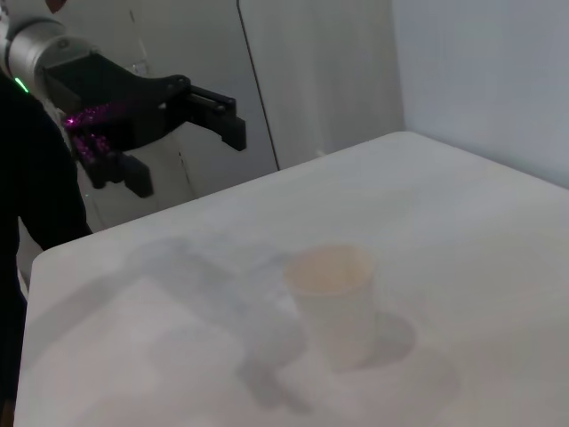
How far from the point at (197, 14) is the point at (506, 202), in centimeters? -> 148
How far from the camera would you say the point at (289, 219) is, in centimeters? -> 69
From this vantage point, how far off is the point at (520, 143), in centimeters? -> 69
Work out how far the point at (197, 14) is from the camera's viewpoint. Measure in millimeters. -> 1827
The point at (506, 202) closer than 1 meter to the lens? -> Yes.
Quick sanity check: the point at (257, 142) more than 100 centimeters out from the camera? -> Yes.
